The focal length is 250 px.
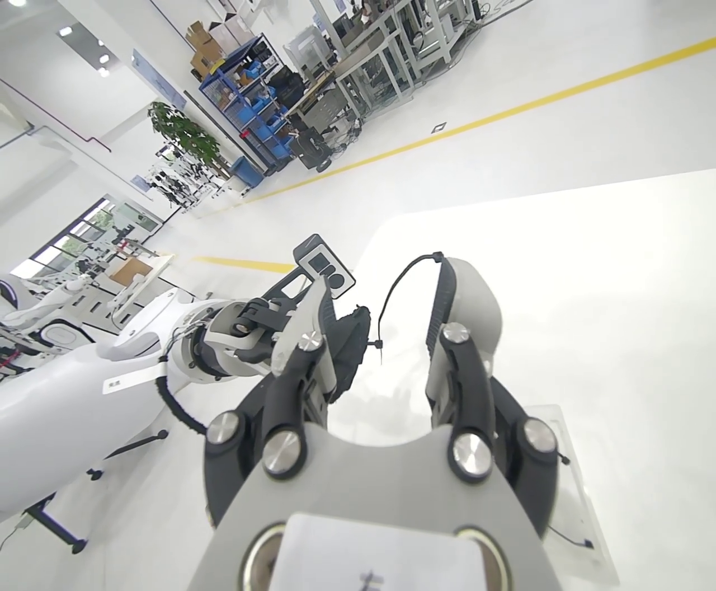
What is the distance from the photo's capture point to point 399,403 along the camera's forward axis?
30.0 centimetres

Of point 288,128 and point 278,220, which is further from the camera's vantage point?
point 288,128

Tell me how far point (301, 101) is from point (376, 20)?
1326 millimetres

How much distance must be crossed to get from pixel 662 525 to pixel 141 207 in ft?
24.73

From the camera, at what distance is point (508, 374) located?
0.26 metres

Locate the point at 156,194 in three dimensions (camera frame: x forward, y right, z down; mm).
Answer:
(5389, -4832, -1772)

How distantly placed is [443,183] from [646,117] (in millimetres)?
1045

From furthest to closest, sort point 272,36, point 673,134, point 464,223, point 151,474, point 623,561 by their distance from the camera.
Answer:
point 272,36
point 151,474
point 673,134
point 464,223
point 623,561

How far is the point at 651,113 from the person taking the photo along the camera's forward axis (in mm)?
1235

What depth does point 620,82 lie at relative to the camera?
146.5cm

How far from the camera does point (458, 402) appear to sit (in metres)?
0.07

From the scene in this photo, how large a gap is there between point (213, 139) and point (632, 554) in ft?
20.33

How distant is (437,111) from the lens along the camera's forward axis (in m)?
2.56

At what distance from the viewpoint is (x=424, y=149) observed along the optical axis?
225.7 cm

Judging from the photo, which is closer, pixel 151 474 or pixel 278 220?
pixel 151 474

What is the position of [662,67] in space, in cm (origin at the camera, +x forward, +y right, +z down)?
(135.9, 156.5, -115.2)

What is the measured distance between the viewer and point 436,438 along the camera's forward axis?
6.2 cm

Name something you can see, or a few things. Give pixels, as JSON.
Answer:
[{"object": "zip tie", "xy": [391, 293]}]
